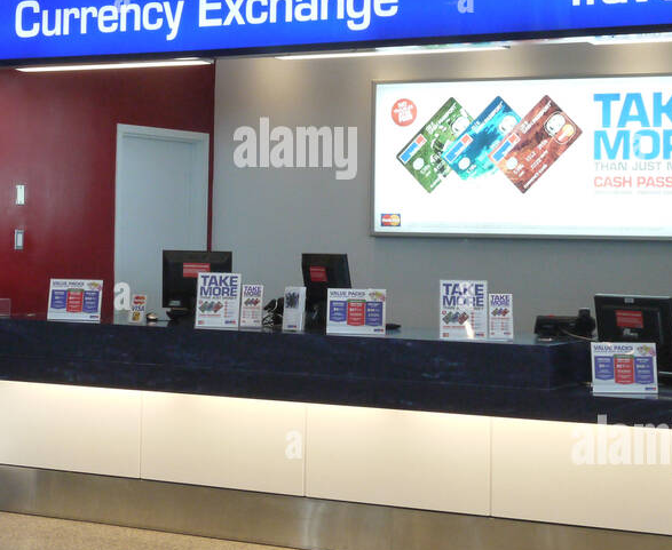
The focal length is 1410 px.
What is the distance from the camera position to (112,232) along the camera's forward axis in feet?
27.5

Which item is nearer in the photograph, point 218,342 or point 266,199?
point 218,342

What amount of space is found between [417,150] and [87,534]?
3.42 m

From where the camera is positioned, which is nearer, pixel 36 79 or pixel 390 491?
pixel 390 491

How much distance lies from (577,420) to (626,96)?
3119mm

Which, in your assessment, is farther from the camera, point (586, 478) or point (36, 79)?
point (36, 79)

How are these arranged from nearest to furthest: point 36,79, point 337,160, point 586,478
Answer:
point 586,478 → point 36,79 → point 337,160

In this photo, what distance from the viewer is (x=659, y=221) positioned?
8.26m

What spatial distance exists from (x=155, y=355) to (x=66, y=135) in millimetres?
1735

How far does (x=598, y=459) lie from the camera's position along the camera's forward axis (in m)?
5.94

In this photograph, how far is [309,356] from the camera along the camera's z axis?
643 cm

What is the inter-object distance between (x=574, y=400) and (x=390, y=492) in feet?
3.48

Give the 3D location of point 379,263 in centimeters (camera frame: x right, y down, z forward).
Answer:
(28, -8, 918)

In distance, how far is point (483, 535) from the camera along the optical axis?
6240 mm

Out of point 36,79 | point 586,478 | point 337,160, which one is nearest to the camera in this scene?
point 586,478

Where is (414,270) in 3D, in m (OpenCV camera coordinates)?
(0.50, -0.03, 9.05)

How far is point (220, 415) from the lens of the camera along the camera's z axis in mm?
6847

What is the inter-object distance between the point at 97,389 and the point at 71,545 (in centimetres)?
88

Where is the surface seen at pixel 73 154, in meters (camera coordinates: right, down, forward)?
(-1.49, -0.68, 7.97)

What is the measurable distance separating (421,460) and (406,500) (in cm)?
20

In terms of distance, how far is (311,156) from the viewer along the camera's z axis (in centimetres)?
945

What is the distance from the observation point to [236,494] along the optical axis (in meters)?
6.79

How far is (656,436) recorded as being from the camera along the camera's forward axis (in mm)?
5831
